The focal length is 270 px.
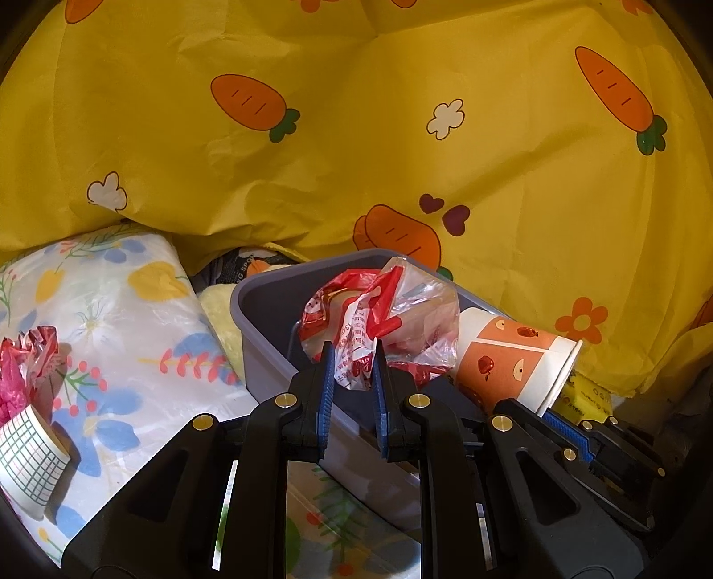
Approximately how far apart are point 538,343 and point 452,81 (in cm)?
37.1

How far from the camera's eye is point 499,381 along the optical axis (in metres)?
0.120

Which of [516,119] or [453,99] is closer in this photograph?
[516,119]

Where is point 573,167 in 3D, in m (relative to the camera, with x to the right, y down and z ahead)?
(0.282, -0.149, 0.237)

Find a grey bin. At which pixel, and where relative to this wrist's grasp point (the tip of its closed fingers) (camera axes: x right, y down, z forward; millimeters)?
(268, 285), offset (-66, -33, 76)

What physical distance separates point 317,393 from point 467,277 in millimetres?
373

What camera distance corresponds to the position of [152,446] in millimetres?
130

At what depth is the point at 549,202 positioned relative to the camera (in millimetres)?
278

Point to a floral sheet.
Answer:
(112,312)

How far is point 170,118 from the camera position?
26.3 cm

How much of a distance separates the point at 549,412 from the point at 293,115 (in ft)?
1.611

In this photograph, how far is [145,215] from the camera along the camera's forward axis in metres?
0.290

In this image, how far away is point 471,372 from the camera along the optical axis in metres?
0.137

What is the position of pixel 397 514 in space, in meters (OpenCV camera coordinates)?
(0.029, 0.149, 0.126)

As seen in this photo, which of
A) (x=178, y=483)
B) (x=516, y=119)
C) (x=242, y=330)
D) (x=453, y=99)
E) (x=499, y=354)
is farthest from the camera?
(x=453, y=99)

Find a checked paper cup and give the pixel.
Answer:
(31, 450)

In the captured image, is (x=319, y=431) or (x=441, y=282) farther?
(x=441, y=282)

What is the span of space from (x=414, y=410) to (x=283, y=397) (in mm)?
40

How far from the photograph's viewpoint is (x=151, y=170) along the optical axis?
0.891 ft

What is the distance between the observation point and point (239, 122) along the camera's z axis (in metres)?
0.344
